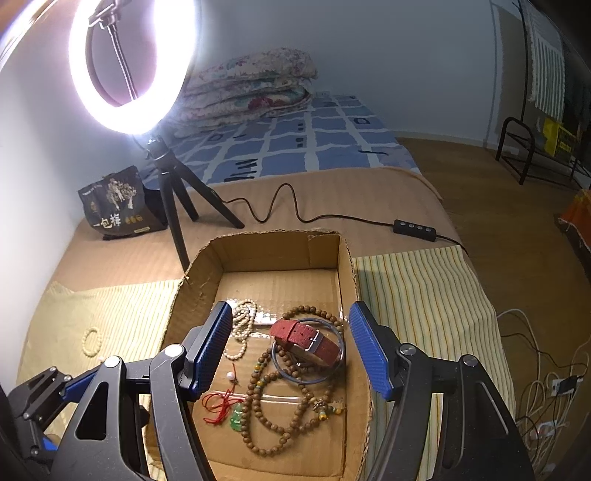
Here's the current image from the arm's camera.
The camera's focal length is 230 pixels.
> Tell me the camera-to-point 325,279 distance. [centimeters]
26.8 cm
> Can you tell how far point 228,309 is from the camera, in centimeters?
10.9 cm
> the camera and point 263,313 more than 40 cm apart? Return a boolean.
false
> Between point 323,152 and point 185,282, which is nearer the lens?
point 185,282
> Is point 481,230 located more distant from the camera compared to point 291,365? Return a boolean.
true
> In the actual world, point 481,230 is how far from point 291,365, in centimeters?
93.6 cm
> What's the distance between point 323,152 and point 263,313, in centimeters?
45.8 cm
